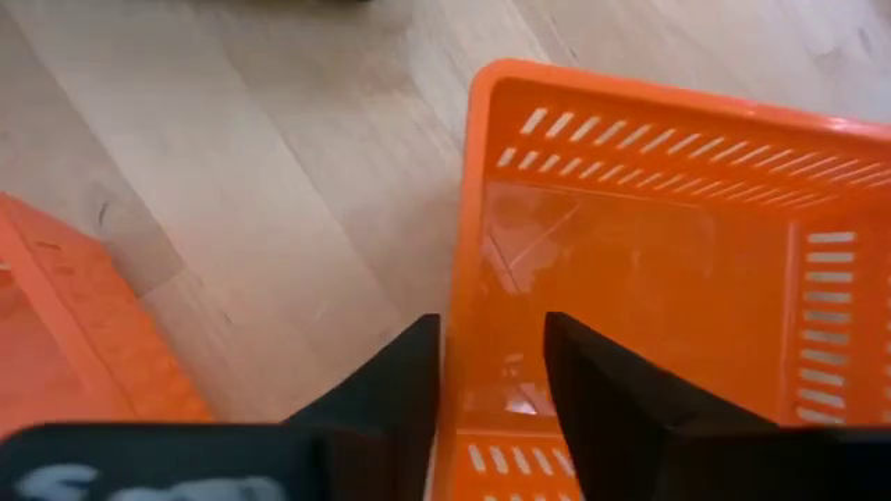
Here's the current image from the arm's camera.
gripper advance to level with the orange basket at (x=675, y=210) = 2.0 inches
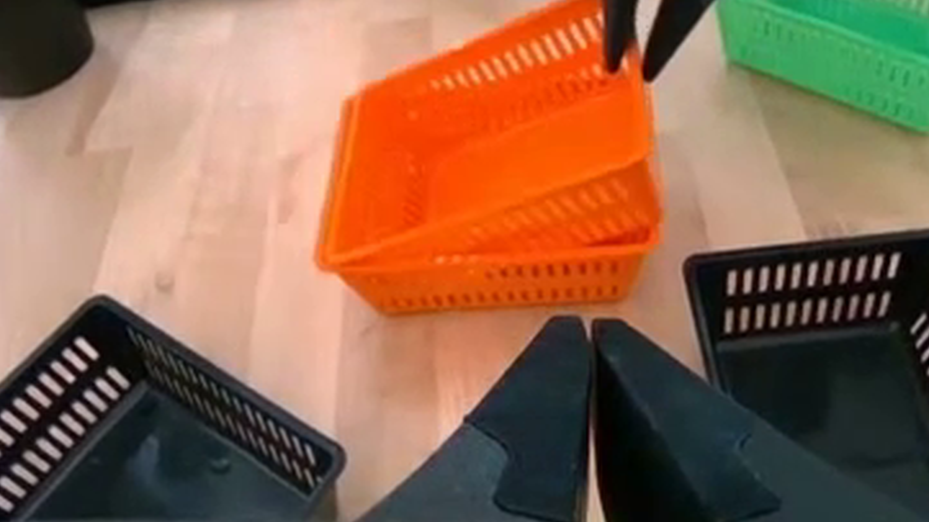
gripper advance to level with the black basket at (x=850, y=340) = 9.4 inches
